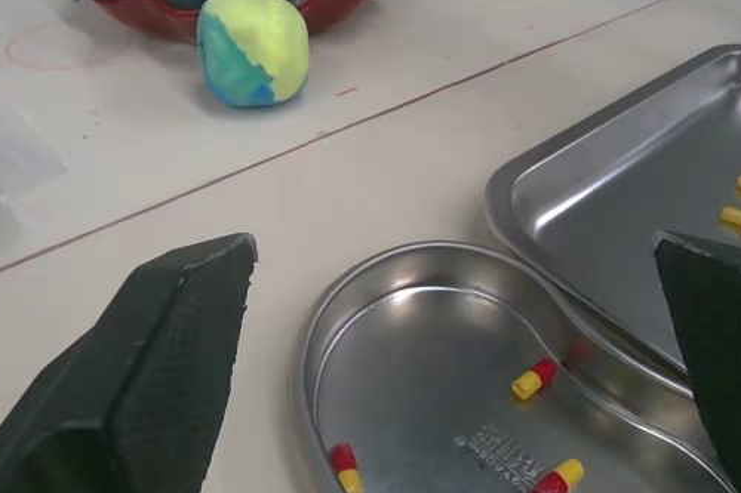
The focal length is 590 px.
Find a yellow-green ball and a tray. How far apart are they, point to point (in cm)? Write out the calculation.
Yellow-green ball: pixel (252, 34), depth ≈ 31.8 cm
Tray: pixel (651, 165), depth ≈ 33.3 cm
Gap across the image ≈ 23.5 cm
Depth gap = 33.3 - 31.8 = 1.5 cm
Total distance = √(gap across the image² + depth gap²) = √(23.5² + 1.5²) = 23.5 cm
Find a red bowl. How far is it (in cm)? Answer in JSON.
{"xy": [144, 12], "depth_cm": 37.6}
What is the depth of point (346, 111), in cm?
35.9
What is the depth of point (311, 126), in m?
0.344
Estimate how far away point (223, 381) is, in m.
0.086
